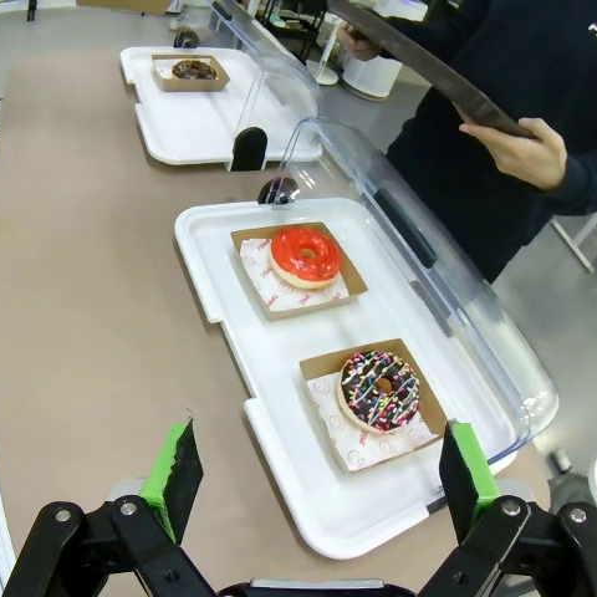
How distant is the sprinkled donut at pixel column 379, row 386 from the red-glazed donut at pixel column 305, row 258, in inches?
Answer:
That's roughly 7.6 in.
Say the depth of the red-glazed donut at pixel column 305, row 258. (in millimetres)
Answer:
Depth: 569 mm.
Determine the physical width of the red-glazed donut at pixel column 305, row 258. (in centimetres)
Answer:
Around 8.9 cm, I'd say.
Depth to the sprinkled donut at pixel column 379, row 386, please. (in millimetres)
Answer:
Close to 474 mm.
